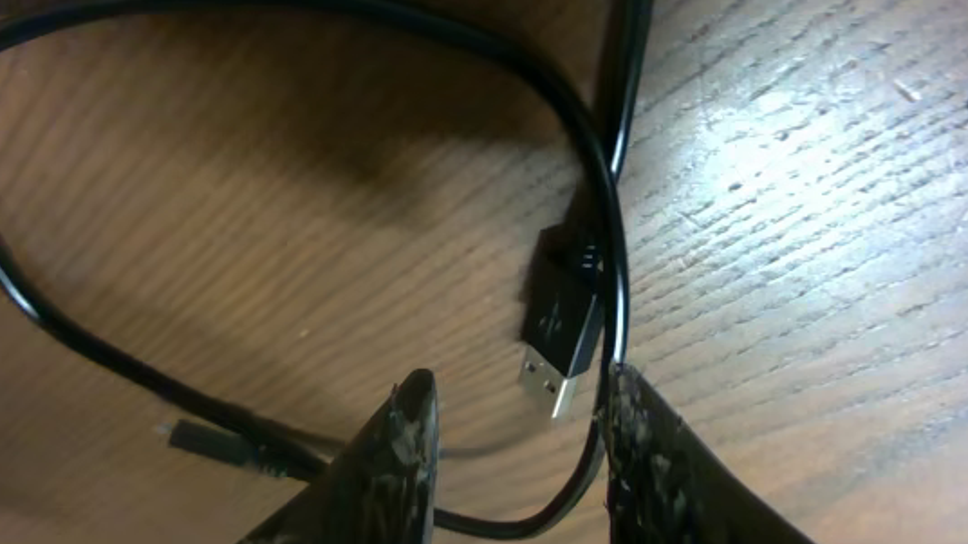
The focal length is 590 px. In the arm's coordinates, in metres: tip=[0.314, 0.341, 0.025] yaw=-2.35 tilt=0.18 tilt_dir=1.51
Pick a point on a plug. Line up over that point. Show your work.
Plug: at (564, 320)
Spot straight below the gripper: (530, 330)
Error right in the image ≈ 0.007 m
Error up in the image ≈ 0.004 m
Image right, in the arm's axes = (cos(yaw), sin(yaw)) = (cos(-2.35), sin(-2.35)) = (-0.703, -0.711)
Image up, in the arm's axes = (-sin(yaw), cos(yaw)) = (0.711, -0.703)
Move = error right * image right + error up * image up = 0.007 * (-0.703, -0.711) + 0.004 * (0.711, -0.703) = (-0.002, -0.008) m
New position = tip + move = (0.314, 0.341) + (-0.002, -0.008) = (0.312, 0.333) m
Length of the move = sqrt((-0.002)^2 + (-0.008)^2) = 0.008 m
Already lined up (within 0.02 m)? 0.008 < 0.02, so yes
